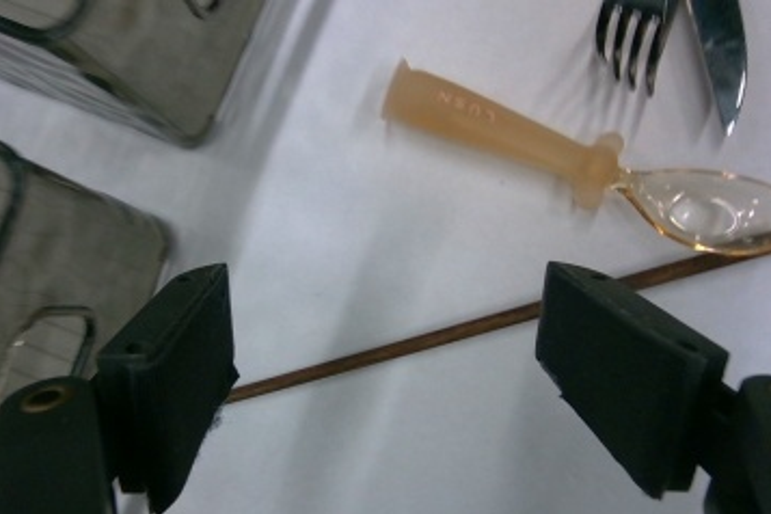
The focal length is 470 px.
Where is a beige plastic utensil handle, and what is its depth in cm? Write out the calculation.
Location: (435, 104)
Edges: (388, 97), (617, 176)
Span in the image = sqrt((617 - 388)**2 + (176 - 97)**2) = 242 px
Actual span ~ 8.1 cm
Depth = focal length * actual span / span in the image = 470 * 8.1 / 242 = 15.7 cm
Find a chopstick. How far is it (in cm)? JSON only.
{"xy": [674, 271], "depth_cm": 15.5}
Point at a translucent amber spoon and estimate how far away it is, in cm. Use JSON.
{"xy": [720, 210], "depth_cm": 15.5}
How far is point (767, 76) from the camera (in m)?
0.158
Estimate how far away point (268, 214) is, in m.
0.172
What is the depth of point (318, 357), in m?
0.165
